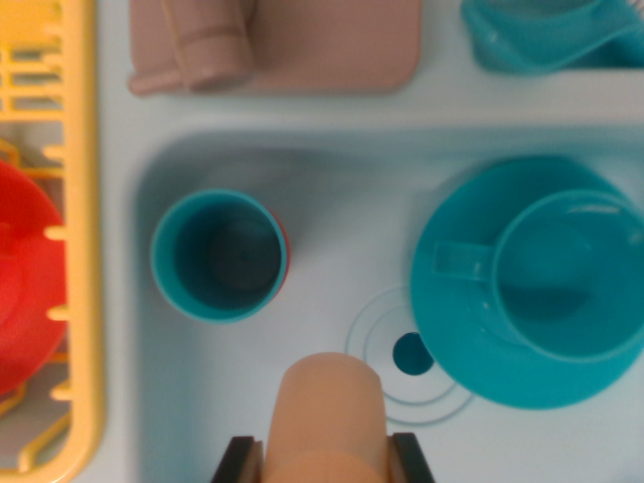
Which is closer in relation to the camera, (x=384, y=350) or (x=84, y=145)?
(x=84, y=145)

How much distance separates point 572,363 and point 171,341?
155mm

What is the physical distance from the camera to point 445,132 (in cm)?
20.3

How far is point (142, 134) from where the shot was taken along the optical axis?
0.193 meters

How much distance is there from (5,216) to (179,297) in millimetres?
95

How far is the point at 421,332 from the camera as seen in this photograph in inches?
9.80

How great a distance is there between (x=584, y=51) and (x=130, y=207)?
0.151 m

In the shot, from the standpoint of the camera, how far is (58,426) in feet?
0.706

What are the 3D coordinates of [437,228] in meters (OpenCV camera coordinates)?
(0.045, -0.008, 0.247)

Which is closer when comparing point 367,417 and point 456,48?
point 367,417

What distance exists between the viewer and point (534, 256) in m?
0.250

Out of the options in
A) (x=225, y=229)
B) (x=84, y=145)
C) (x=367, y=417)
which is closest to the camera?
(x=367, y=417)

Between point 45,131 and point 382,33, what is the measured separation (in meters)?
0.146

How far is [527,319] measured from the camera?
24.8 cm

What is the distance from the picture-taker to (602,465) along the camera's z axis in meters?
0.258

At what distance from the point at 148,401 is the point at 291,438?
84 millimetres

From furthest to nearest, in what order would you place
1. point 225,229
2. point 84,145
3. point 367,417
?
1. point 225,229
2. point 84,145
3. point 367,417

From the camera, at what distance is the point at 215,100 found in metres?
0.192

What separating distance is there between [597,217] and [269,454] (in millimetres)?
153

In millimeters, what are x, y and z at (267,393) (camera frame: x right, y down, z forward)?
(-25, 61, 257)

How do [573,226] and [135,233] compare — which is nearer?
[135,233]

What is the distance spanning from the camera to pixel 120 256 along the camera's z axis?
7.62 inches

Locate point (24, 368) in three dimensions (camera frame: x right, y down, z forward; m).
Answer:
(-0.117, 0.047, 0.241)
